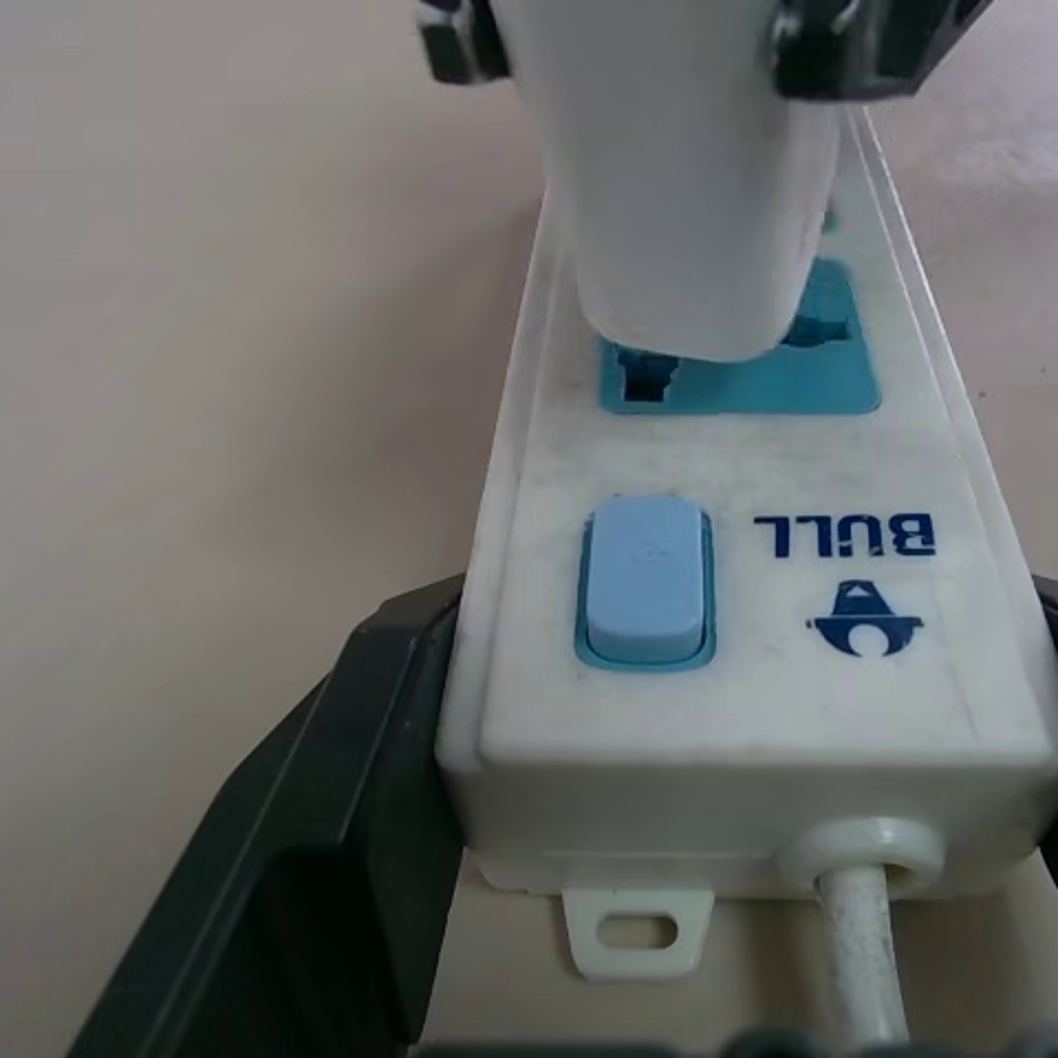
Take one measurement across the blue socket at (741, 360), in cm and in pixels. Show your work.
Actual span ≈ 3.6 cm
Endpoints: (600, 396), (863, 330)
Apparent span = √((863 − 600)² + (396 − 330)²) = 271 px
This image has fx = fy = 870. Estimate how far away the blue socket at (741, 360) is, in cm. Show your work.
Distance from the camera = focal length × actual span / apparent span = 870 × 3.6 / 271 = 11.6 cm
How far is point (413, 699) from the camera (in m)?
0.07
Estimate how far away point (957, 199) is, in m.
0.22
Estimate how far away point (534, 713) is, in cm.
7.7
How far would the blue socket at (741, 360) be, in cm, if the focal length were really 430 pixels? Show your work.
Distance from the camera = focal length × actual span / apparent span = 430 × 3.6 / 271 = 5.7 cm
